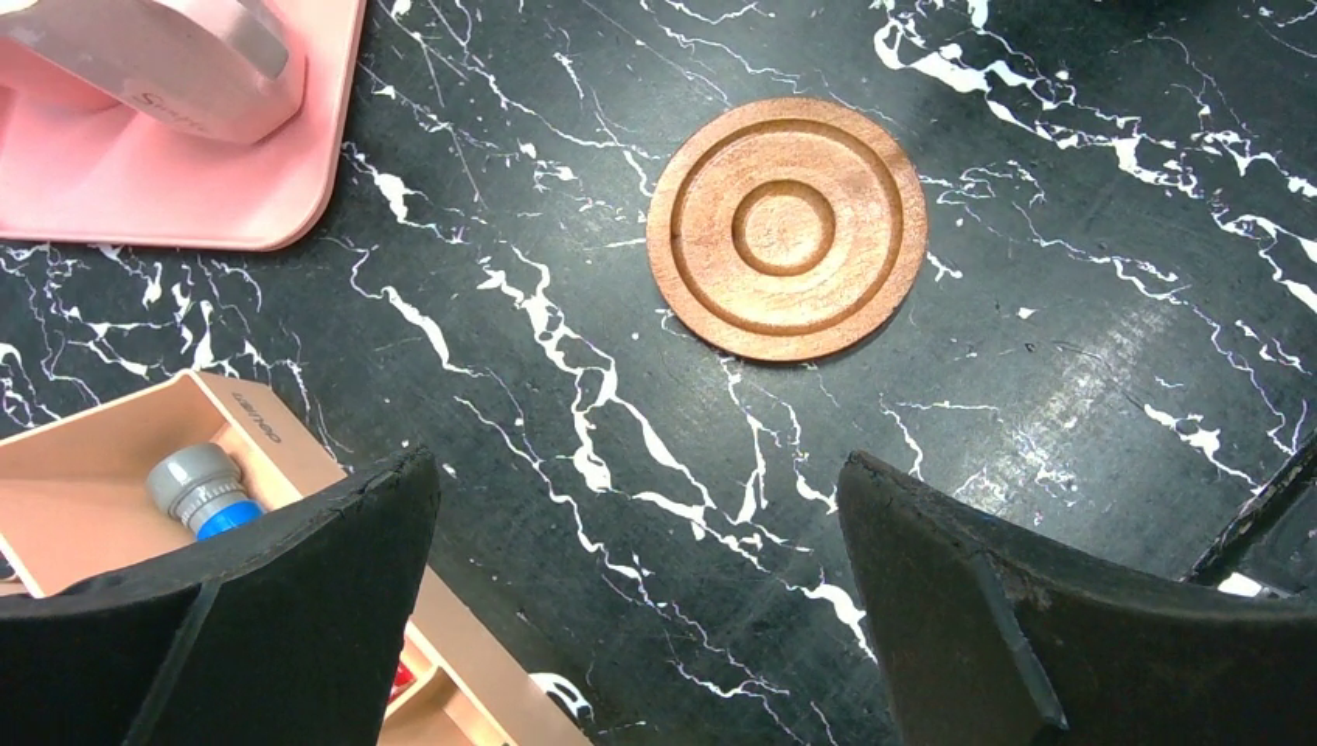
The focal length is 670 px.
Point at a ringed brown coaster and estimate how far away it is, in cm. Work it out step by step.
Pixel: (788, 216)
Opposite edges: (648, 229), (926, 229)
Apparent size = 926 - 648 = 278 px
True size: about 10.8 cm
Distance from the camera = focal length * true size / apparent size = 670 * 10.8 / 278 = 26.0 cm
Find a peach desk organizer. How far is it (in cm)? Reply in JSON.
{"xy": [75, 501], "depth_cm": 25.5}
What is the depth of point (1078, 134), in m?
0.259
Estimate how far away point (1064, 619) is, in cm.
7.0
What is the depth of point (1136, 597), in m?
0.067
